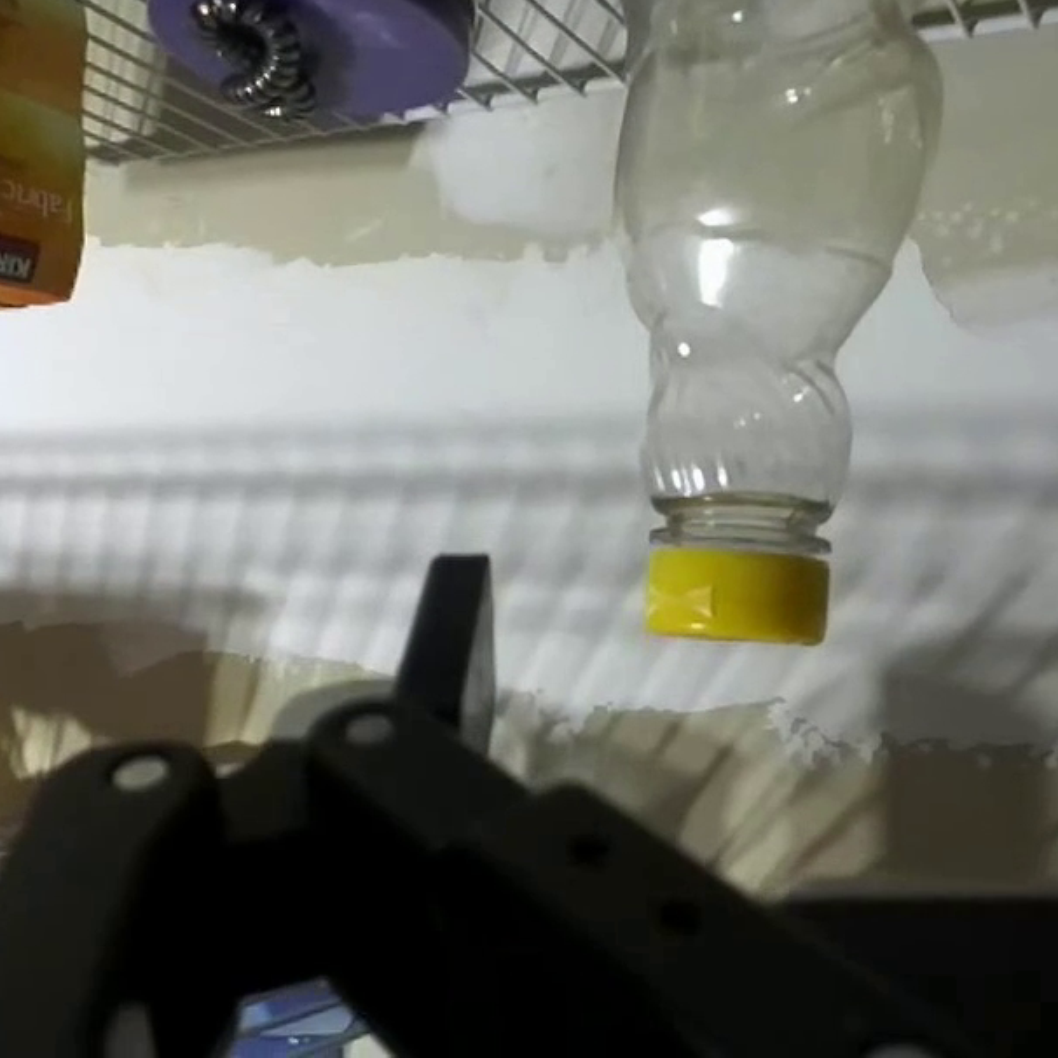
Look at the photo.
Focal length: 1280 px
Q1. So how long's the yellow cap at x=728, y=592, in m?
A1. About 0.035 meters.

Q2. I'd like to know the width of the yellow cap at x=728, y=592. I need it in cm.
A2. About 1.6 centimeters.

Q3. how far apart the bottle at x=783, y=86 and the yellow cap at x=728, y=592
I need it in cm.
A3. About 10.4 centimeters.

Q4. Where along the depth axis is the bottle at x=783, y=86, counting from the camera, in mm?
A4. About 259 millimeters.

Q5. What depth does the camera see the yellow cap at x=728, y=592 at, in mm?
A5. About 234 millimeters.

